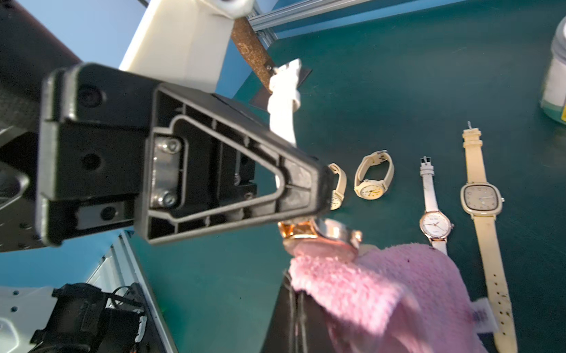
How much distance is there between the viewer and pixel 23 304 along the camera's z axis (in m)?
0.32

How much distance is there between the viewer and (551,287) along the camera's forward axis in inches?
7.74

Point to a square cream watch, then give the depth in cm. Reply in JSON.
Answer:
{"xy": [481, 200], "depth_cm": 24.9}

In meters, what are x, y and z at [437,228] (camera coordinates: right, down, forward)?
(0.176, 0.054, 0.258)

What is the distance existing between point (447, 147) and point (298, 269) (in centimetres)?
31.1

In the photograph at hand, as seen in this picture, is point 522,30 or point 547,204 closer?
point 547,204

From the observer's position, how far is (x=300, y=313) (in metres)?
0.08

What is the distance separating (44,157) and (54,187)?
0.039 ft

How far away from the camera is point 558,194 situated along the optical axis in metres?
0.22

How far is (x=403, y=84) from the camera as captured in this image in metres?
0.39

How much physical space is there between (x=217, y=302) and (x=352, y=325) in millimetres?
353

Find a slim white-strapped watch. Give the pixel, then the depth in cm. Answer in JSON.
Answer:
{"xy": [435, 224], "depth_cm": 26.0}

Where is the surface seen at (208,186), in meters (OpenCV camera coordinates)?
(-0.036, 0.004, 0.115)

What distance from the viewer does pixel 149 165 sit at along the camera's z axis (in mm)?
105

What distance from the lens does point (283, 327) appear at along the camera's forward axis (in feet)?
0.25

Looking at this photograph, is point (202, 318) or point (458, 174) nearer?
point (458, 174)

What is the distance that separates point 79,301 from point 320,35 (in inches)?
29.63

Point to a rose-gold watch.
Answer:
(333, 235)

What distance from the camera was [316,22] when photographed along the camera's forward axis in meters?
0.64

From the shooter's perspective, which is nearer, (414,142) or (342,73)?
(414,142)
